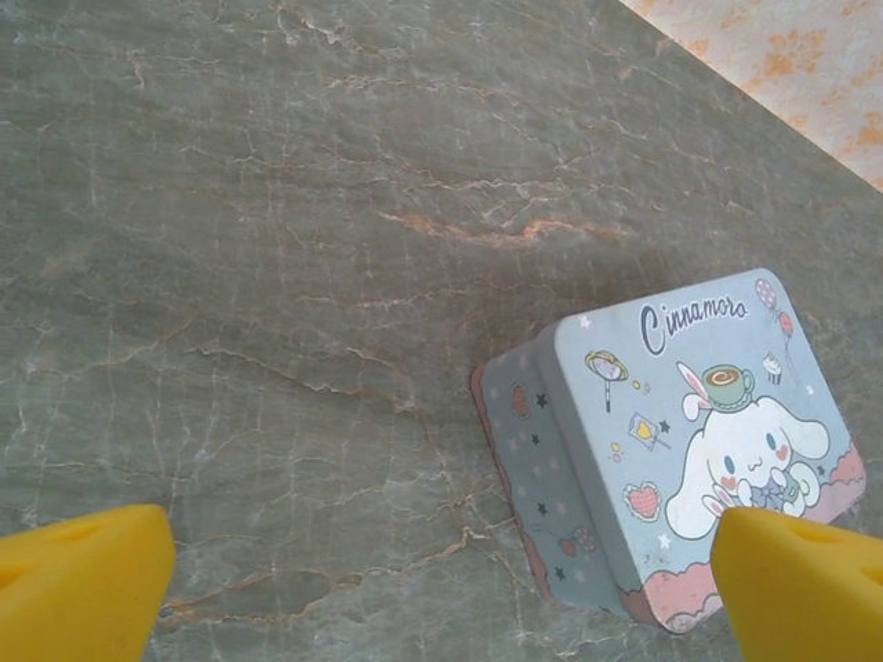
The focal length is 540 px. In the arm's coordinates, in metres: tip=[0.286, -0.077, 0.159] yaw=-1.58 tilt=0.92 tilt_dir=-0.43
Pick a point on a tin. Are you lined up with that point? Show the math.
Tin: at (690, 442)
Where the gripper would land, going straight down: (270, 536)
Error right in the picture ≈ 0.160 m
Error up in the picture ≈ 0.037 m
Picture right, in the arm's axes = (cos(yaw), sin(yaw)) = (cos(-1.58), sin(-1.58)) = (-0.009, -1.000)
Picture up, in the arm's axes = (-sin(yaw), cos(yaw)) = (1.000, -0.009)
Move = error right × picture right + error up × picture up = 0.160 × (-0.009, -1.000) + 0.037 × (1.000, -0.009) = (0.036, -0.160) m
Target = tip + move = (0.286, -0.077) + (0.036, -0.160) = (0.322, -0.237) m
Length of the move = √(0.036² + (-0.160)²) = 0.164 m
Lined up (within 0.02 m)? 0.164 ≥ 0.02, so no
